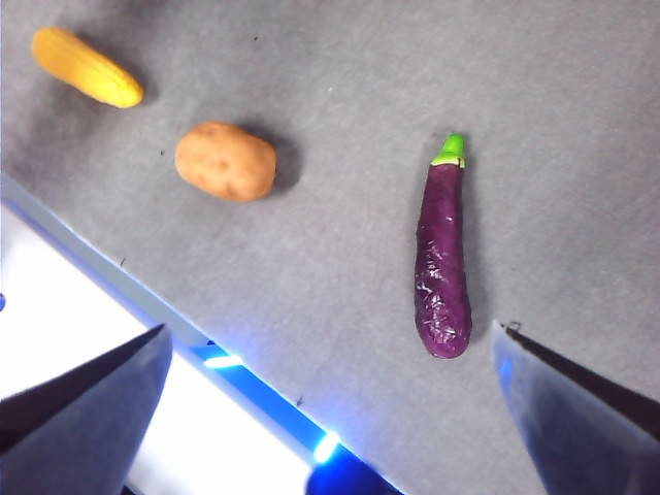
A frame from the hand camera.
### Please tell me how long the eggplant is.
0.153 m

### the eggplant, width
0.033 m

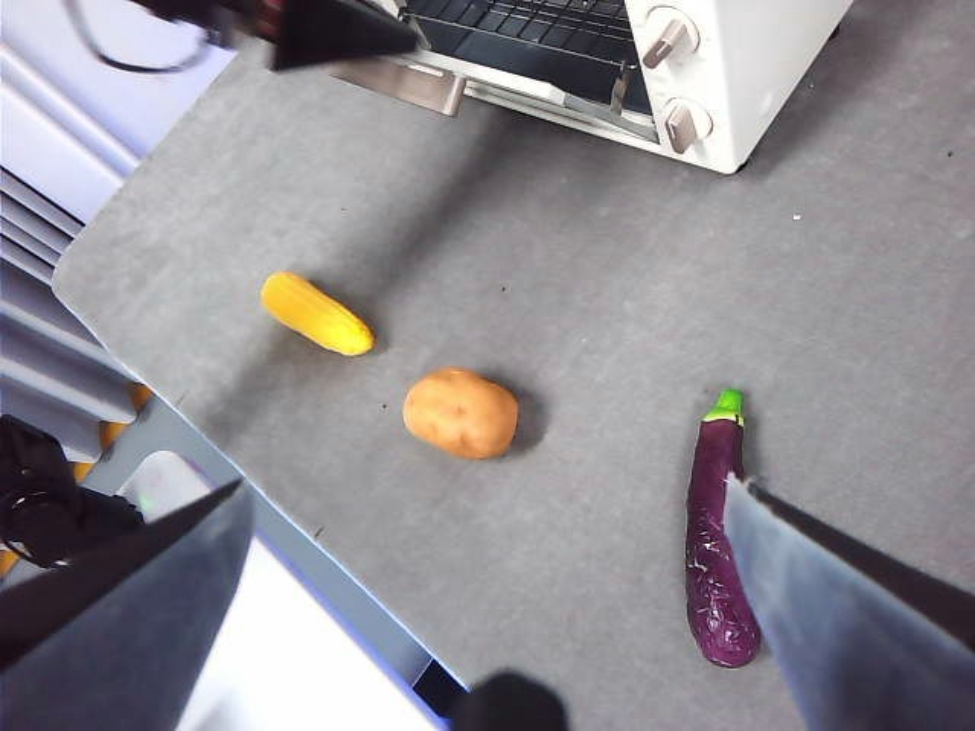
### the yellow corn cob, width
0.041 m

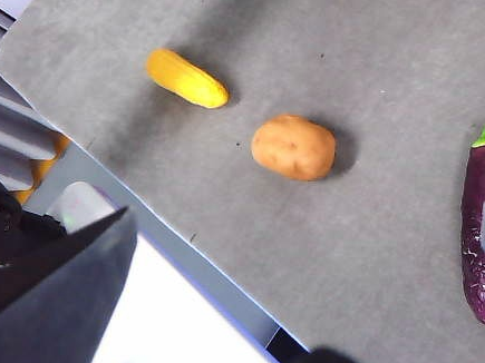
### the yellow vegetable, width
0.042 m

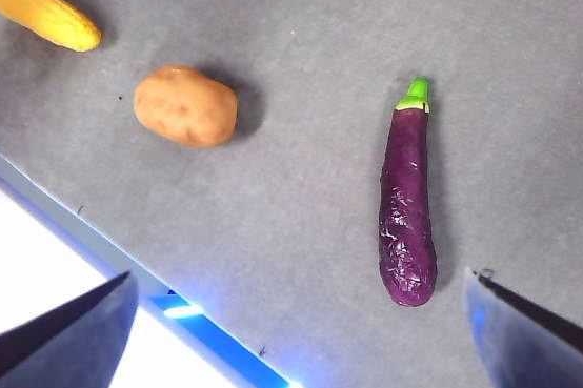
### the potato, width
0.059 m

